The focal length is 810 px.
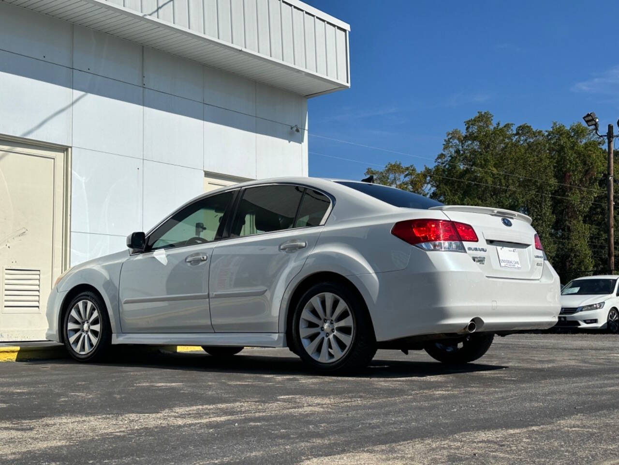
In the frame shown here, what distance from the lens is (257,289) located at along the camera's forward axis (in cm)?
675

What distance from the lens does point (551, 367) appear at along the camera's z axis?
276 inches

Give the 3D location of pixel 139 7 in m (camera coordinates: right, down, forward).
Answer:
(-2.53, -3.34, 12.02)

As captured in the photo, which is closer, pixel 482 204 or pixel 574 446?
pixel 574 446

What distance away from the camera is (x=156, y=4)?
1230 cm

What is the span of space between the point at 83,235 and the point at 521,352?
6.61m

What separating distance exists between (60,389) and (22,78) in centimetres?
703

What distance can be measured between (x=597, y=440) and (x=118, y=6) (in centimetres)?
1002

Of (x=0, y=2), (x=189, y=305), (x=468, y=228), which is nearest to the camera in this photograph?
(x=468, y=228)

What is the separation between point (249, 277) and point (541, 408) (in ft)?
9.95

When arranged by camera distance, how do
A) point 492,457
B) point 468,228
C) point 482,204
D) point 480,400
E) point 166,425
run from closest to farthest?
point 492,457
point 166,425
point 480,400
point 468,228
point 482,204

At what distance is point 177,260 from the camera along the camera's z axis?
7.45 m

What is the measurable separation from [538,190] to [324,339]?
5940cm

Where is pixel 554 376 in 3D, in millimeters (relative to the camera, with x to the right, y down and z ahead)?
(1884, 1107, 6215)

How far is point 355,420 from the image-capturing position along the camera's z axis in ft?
13.5

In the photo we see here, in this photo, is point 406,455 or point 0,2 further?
point 0,2

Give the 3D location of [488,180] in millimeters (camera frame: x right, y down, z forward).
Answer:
(13754, -3954, 62031)

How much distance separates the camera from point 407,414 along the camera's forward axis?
14.0ft

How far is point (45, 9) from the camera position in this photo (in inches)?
457

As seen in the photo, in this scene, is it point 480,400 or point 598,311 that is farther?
point 598,311

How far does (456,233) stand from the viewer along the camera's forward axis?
6043 mm

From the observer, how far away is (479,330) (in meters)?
6.08

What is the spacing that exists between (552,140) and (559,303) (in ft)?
214
